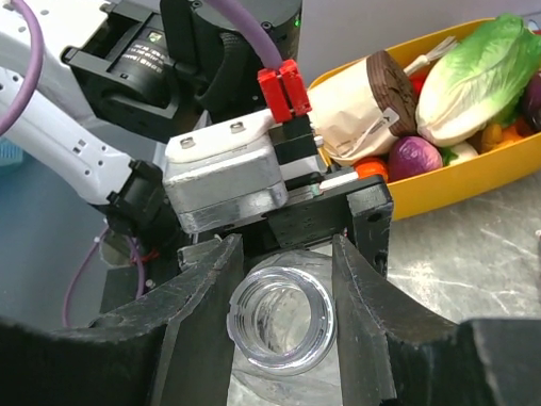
Q: Looking at this photo, is the point at <416, 309> or the point at <226, 324> farther from where the picture was taken?
A: point at <226, 324>
Q: The point at <78, 129>: less than 20 centimetres from camera? Answer yes or no.
A: no
Q: Is the point at <25, 260> located more distant from the camera compared to the point at <435, 205>? Answer yes or no.
A: yes
Q: Please report the distance between the lens and the point at <473, 293>. In cm, please.
A: 47.9
